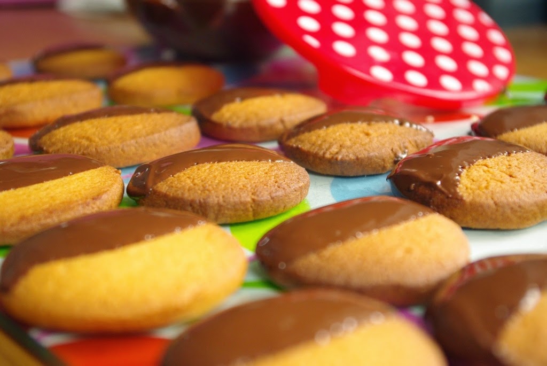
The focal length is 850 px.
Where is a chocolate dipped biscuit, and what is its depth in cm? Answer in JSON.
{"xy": [305, 333], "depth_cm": 19.0}
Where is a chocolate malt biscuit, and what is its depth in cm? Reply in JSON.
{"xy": [366, 249], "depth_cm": 22.4}
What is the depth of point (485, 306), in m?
0.200
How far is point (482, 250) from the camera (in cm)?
24.7
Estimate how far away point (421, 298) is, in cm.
21.9
